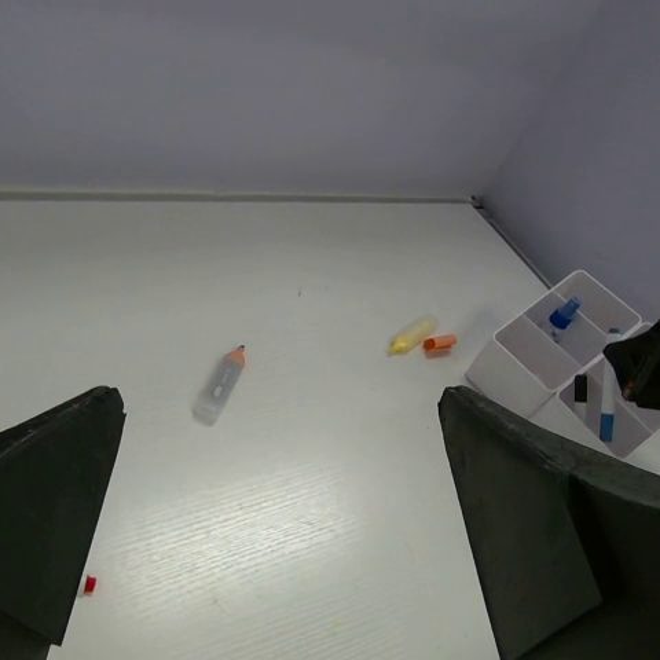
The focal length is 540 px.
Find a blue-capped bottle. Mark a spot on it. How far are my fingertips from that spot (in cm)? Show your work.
Where the fingertips would meet: at (279, 396), depth ≈ 14.9 cm
Blue-capped bottle: at (561, 319), depth ≈ 62.7 cm
Ahead = object depth - fingertip depth = 62.7 - 14.9 = 47.8 cm
Right of the fingertips ≈ 31.1 cm
Down from the fingertips ≈ -3.7 cm
Total distance = sqrt(ahead^2 + right^2 + down^2) = sqrt(47.8^2 + 31.1^2 + (-3.7)^2) = 57.1 cm
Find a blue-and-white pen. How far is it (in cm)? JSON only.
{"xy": [607, 392], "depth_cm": 58.4}
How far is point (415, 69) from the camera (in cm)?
77.3
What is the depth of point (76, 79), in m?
0.603
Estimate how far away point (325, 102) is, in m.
0.756
